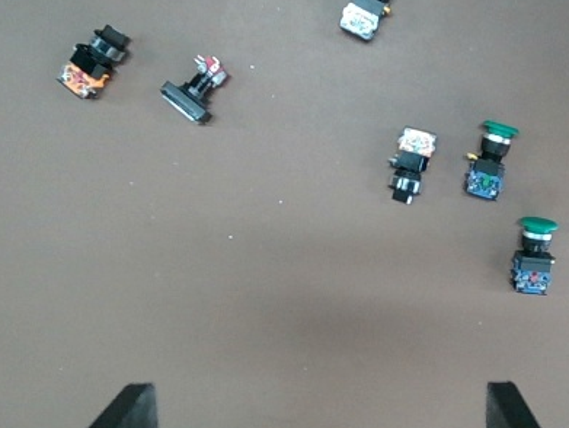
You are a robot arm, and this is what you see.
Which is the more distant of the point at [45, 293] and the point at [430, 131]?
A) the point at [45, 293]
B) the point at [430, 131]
A) the point at [45, 293]
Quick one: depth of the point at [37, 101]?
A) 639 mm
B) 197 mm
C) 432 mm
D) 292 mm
A) 639 mm
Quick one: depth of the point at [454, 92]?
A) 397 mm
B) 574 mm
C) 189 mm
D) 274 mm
B) 574 mm
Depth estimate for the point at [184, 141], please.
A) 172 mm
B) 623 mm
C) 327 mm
B) 623 mm
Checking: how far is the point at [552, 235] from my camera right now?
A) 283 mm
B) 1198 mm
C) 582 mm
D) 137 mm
C) 582 mm
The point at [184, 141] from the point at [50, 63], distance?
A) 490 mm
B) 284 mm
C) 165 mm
C) 165 mm
